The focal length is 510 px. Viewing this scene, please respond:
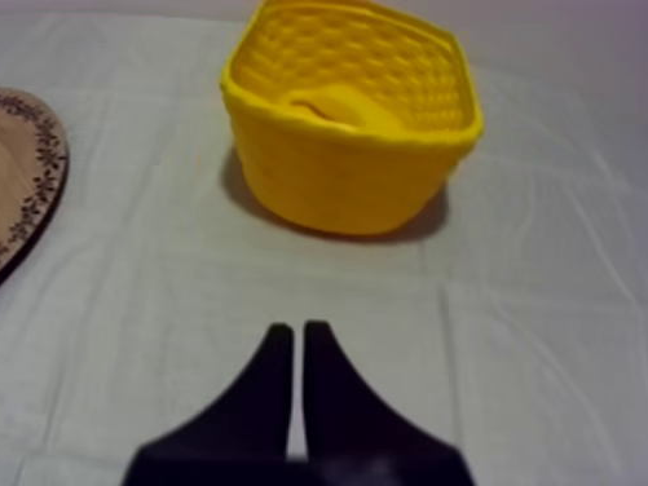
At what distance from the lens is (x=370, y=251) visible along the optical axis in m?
0.36

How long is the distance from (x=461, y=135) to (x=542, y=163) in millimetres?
241

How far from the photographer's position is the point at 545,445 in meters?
0.28

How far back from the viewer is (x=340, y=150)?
295 millimetres

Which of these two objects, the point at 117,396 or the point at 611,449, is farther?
the point at 611,449

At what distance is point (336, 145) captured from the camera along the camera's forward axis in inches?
11.52

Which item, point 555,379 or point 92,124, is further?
point 92,124

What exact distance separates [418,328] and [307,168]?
12.7cm

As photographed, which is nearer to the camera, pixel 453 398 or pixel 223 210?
pixel 453 398

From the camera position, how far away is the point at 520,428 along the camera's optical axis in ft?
0.94

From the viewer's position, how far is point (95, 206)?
349 mm

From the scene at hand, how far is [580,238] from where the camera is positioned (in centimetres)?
42.2

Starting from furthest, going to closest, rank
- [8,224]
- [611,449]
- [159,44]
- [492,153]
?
[159,44], [492,153], [8,224], [611,449]

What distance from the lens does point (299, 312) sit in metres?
0.32

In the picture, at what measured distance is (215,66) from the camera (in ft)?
1.65

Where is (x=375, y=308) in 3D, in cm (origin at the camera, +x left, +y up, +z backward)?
(-3.4, -4.4, -33.3)

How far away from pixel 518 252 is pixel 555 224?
6.8 cm

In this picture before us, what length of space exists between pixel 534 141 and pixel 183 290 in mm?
408

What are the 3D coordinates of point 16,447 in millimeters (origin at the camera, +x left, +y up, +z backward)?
(170, -113, -223)

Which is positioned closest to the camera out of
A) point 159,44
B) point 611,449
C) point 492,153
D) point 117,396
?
point 117,396

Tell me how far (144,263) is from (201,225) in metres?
0.05

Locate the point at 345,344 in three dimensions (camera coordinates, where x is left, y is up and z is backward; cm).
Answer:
(-1.4, -6.3, -31.0)

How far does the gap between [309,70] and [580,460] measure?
40.3cm
